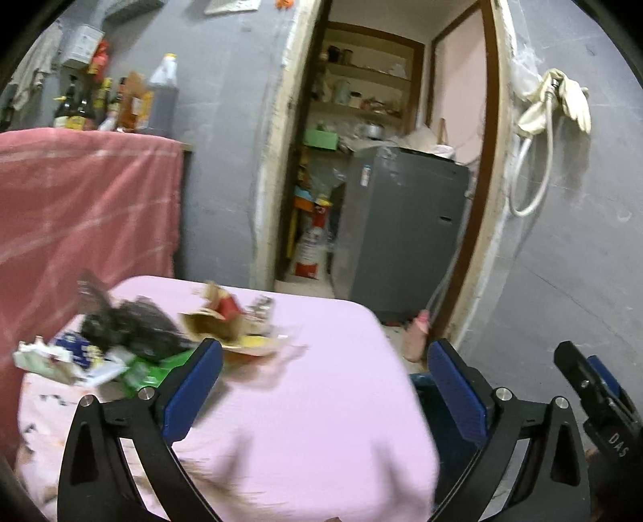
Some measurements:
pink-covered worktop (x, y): [306, 402]
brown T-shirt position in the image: no brown T-shirt visible
